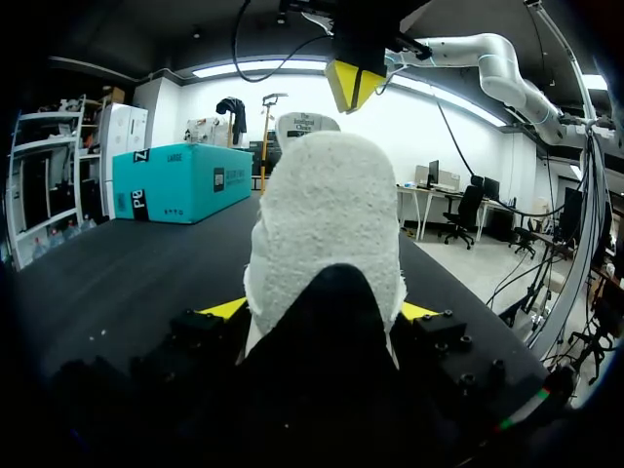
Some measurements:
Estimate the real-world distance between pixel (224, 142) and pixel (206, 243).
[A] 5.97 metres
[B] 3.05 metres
[B] 3.05 metres

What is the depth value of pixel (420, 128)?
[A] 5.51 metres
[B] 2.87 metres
[B] 2.87 metres

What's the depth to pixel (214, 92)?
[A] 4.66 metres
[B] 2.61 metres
[B] 2.61 metres

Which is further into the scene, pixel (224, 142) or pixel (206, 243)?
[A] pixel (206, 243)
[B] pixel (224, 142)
[B] pixel (224, 142)

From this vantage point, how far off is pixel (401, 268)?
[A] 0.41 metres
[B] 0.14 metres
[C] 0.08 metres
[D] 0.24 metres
[D] 0.24 metres

